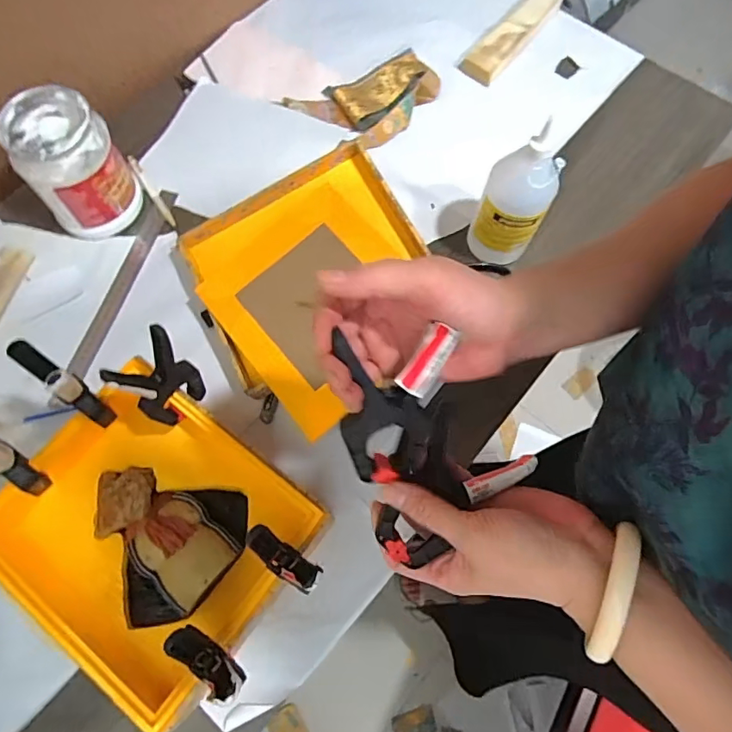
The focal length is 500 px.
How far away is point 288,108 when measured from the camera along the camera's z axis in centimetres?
76.0

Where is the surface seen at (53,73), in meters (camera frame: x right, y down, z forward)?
(-0.542, -0.507, 0.868)

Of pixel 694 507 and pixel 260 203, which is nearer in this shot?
pixel 694 507

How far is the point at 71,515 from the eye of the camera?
0.476 m

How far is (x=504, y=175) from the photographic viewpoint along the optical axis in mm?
566

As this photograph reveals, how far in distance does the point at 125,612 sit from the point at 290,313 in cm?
34.0

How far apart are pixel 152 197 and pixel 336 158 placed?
267mm

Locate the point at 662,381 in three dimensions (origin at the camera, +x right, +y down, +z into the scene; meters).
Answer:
(0.155, 0.008, 0.267)

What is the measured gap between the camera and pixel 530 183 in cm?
54.8

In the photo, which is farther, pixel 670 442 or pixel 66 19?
pixel 66 19

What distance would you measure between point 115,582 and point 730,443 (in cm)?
49.8

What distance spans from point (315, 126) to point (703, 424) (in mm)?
686

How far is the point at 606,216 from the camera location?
0.737m

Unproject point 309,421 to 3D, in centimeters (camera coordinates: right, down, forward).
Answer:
(-6.1, 6.0, 53.9)

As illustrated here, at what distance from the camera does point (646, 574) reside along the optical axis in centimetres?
28.1

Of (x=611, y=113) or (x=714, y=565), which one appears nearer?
(x=714, y=565)

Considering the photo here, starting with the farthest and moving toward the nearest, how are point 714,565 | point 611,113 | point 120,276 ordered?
point 611,113, point 120,276, point 714,565

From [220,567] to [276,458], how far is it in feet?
0.462

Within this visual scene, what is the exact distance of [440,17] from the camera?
0.891 meters

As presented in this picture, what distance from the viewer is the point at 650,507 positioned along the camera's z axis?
0.264m

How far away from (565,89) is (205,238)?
0.764 metres

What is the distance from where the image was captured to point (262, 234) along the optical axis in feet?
1.973

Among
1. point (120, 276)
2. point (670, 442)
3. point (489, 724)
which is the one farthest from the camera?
point (489, 724)
